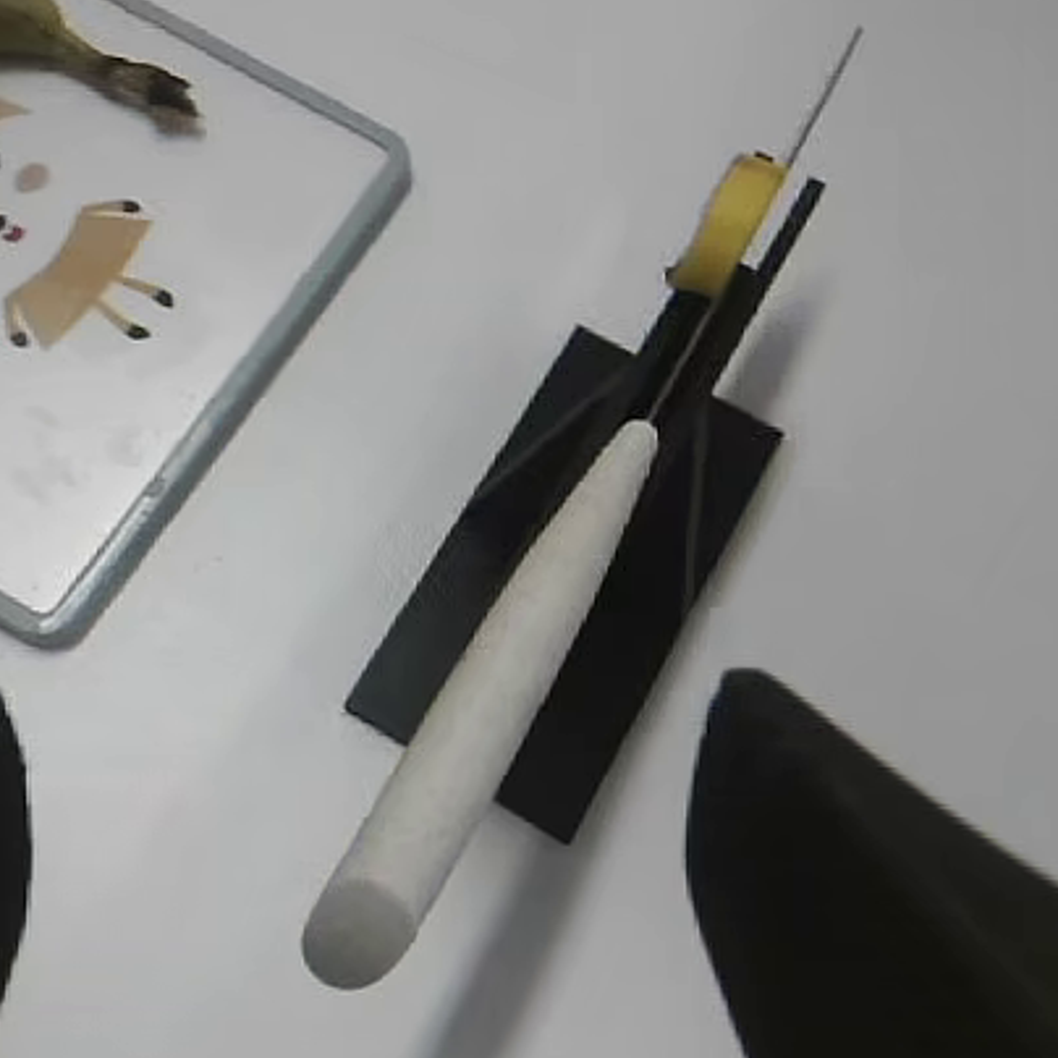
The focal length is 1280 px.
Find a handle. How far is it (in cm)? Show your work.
Pixel: (506, 697)
Opposite edges: (328, 986), (643, 427)
Span in pixels = √((643 - 328)² + (986 - 427)²) = 642 px
True span ≈ 13.2 cm
Distance from the camera = focal length × true span / span in pixels = 1280 × 13.2 / 642 = 26.3 cm
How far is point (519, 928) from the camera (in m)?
0.370
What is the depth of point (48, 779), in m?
0.380
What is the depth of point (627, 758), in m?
0.391
